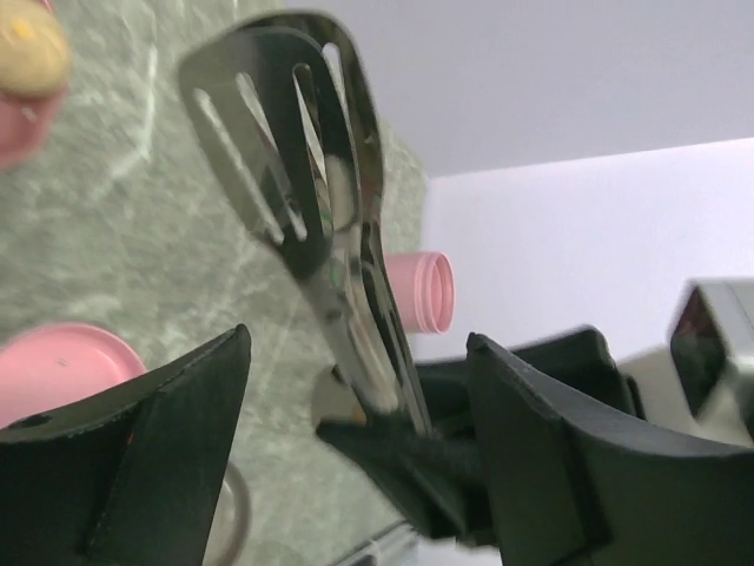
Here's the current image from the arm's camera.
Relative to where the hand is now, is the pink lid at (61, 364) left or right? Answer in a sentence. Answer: To center on the pink lid at (61, 364), the arm must translate left.
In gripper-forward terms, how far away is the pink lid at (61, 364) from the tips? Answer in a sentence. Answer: The gripper's remaining advance to be level with the pink lid at (61, 364) is 8 centimeters.
